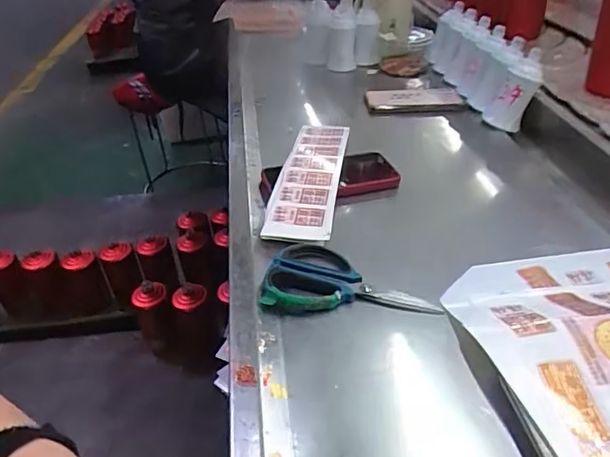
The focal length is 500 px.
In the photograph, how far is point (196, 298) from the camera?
43.72 inches

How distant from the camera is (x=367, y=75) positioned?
105.1 centimetres

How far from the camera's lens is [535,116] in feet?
2.667

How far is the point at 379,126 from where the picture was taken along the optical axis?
1011 mm

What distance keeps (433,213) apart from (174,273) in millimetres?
671

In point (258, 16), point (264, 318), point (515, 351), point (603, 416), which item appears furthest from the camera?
point (258, 16)

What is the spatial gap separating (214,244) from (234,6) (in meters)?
0.693

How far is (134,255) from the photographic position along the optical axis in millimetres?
1284

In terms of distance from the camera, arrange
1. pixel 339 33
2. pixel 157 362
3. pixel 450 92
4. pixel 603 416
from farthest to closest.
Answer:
pixel 157 362
pixel 339 33
pixel 450 92
pixel 603 416

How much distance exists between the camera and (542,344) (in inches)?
15.69

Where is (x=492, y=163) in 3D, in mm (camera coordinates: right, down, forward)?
(338, -117, 909)

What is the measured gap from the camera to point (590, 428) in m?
0.350

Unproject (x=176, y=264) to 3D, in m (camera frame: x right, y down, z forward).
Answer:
(-0.328, 0.092, 1.289)

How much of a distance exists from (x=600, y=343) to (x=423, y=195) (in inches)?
32.55

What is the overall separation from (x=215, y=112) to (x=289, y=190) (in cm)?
98.4

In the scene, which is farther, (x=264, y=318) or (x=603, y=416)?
(x=264, y=318)

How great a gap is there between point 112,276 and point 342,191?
34.30 inches

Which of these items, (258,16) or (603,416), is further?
(258,16)

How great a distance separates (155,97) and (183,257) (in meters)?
0.679

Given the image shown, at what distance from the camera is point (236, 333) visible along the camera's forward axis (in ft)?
1.467

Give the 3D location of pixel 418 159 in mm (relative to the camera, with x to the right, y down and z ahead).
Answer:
(244, -147, 1080)

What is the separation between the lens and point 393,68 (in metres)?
1.046

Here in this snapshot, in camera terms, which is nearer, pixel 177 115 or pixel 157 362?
pixel 157 362
